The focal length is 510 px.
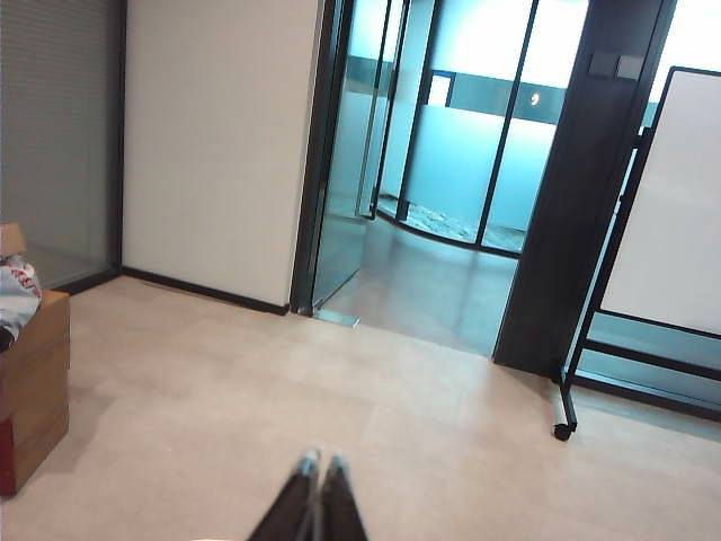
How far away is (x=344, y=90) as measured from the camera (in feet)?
7.777

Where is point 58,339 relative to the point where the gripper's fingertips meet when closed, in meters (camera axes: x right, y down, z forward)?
(-0.829, 0.144, 1.286)

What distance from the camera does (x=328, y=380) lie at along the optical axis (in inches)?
81.21

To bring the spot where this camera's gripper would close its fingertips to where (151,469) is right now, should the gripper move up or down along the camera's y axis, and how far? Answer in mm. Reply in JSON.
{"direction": "down", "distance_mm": 520}

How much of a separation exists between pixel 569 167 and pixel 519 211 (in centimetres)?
158.5

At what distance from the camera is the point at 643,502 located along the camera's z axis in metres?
1.659

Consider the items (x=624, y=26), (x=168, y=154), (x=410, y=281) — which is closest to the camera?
(x=624, y=26)

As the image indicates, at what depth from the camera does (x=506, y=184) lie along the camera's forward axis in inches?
144.58

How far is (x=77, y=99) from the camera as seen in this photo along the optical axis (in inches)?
87.89

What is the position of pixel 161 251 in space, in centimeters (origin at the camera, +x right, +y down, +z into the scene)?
(-108.9, -10.5, 267.9)

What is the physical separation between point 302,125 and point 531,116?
1.844 m

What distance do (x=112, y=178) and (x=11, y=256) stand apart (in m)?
1.435

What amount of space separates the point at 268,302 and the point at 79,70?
1.313 meters

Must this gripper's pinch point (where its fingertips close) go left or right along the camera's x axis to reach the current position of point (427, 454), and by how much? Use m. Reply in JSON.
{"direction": "right", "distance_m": 0.201}

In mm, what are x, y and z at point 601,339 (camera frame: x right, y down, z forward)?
(959, 282, 2135)

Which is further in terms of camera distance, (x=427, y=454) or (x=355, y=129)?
(x=355, y=129)

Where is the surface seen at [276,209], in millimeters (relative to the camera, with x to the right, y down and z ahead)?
(-449, -302, 2450)

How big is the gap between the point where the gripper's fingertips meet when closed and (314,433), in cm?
171.7

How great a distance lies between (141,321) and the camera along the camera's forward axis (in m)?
2.294

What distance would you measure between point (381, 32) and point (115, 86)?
137.3 cm

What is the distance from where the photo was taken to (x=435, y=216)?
4.095m

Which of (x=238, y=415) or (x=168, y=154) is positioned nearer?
(x=238, y=415)

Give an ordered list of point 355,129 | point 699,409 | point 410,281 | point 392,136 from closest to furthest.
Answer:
point 699,409, point 355,129, point 410,281, point 392,136

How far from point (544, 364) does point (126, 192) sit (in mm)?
2239

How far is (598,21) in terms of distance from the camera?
1.968 m

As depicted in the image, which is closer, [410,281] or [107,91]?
[107,91]

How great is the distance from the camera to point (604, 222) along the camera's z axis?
84.59 inches
